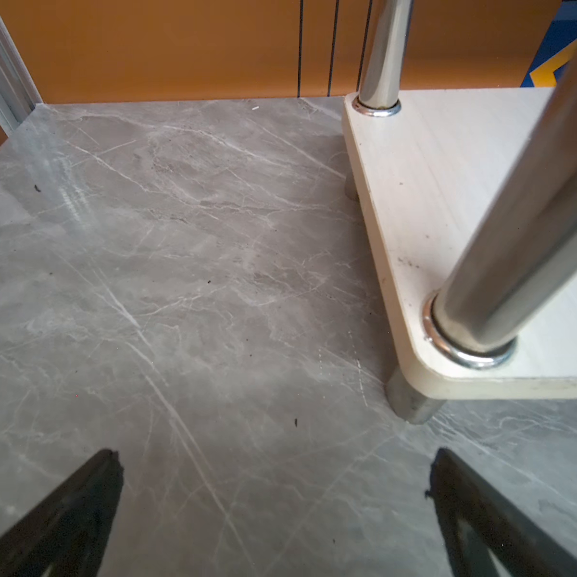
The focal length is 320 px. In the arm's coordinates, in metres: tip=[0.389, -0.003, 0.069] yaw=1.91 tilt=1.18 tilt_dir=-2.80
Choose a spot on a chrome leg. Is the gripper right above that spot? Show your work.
Chrome leg: at (409, 403)
Where the gripper would land: (277, 502)
Offset right in the picture ≈ 0.060 m
Offset up in the picture ≈ 0.033 m
Picture right, in the arm's axes = (cos(yaw), sin(yaw)) = (cos(1.91), sin(1.91)) = (-0.333, 0.943)
Picture up, in the arm's axes = (-sin(yaw), cos(yaw)) = (-0.943, -0.333)
Move = offset right × picture right + offset up × picture up = 0.060 × (-0.333, 0.943) + 0.033 × (-0.943, -0.333) = (-0.051, 0.046) m
Target = tip + move = (0.389, -0.003) + (-0.051, 0.046) = (0.338, 0.043) m
Distance to move = √((-0.051)² + 0.046²) = 0.069 m
Lined up (within 0.02 m)? 0.069 ≥ 0.02, so no
